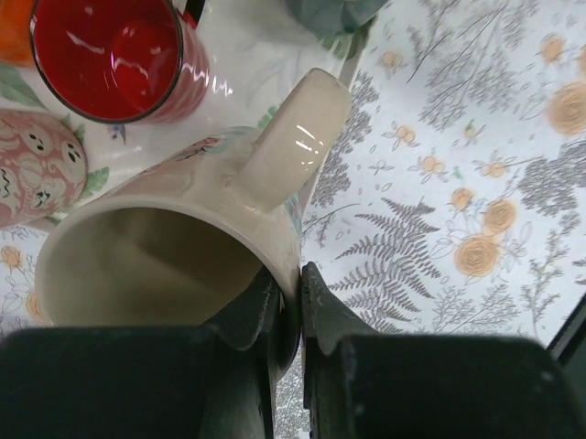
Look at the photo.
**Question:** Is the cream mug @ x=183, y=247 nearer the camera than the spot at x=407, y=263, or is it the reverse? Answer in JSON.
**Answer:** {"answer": "cream mug @ x=183, y=247"}

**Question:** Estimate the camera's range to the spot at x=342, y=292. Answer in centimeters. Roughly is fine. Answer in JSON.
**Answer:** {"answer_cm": 34}

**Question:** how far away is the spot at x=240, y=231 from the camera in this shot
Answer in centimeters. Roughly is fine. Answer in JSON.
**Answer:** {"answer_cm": 11}

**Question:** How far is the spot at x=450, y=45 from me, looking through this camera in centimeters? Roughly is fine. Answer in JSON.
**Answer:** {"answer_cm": 29}

